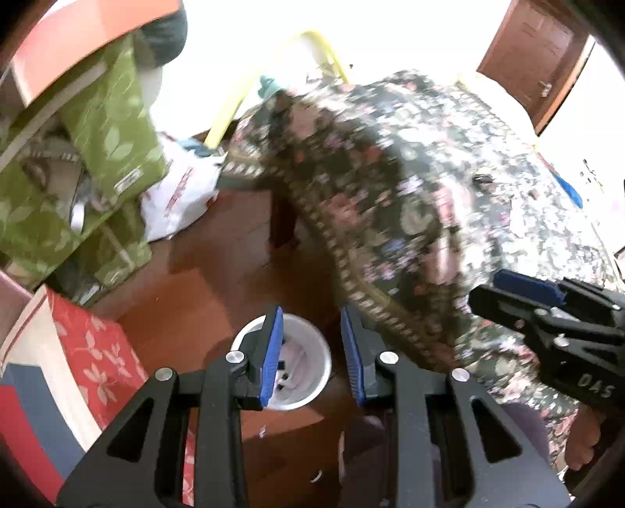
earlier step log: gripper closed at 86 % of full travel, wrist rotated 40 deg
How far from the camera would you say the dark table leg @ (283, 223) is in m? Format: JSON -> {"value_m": 0.618}
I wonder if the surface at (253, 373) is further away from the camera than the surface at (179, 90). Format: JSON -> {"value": false}
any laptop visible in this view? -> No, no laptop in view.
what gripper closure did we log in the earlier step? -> 86 % of full travel
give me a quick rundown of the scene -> It's an indoor room with a reddish-brown floor and a large dark floral cloth draped over furniture. Black gripper jaws with blue pads are in the foreground, near a round white container on the floor. Green leaf-patterned fabric and a white plastic bag are on the left, and a brown door is at the top right.
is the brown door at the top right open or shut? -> The brown door looks shut.
